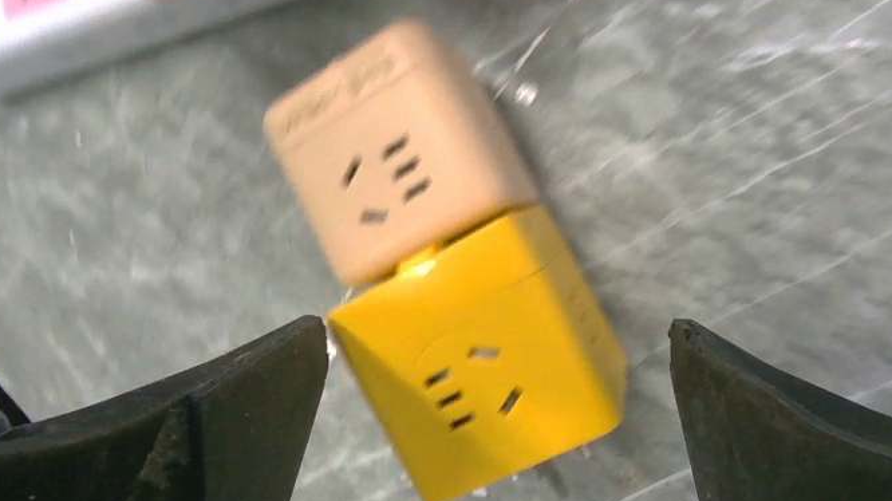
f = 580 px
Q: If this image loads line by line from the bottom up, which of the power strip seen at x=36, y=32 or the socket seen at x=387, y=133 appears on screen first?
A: The socket
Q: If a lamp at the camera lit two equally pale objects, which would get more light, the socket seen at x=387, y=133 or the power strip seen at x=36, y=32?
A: The socket
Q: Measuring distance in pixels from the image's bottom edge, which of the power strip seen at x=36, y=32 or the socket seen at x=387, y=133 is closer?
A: The socket
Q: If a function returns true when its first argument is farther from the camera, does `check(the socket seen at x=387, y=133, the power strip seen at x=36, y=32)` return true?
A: No
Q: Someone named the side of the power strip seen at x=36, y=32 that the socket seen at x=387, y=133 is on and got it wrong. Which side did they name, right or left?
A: Left
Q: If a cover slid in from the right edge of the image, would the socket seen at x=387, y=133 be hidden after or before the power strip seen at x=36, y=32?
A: Before
